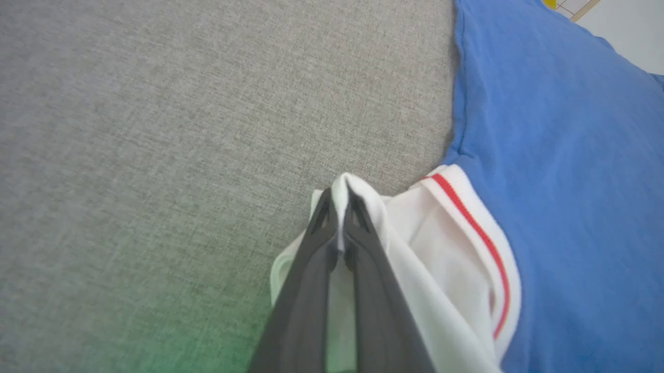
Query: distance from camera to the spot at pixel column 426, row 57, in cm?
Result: 14.5 centimetres.
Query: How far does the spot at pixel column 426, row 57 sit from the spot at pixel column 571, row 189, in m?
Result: 0.110 metres.
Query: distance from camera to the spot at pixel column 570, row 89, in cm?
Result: 16.2 centimetres.
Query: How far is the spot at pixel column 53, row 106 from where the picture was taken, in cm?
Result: 8.9 centimetres.
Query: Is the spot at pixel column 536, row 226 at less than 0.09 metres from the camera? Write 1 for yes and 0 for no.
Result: 0
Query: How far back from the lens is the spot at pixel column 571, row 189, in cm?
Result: 13.6 centimetres.
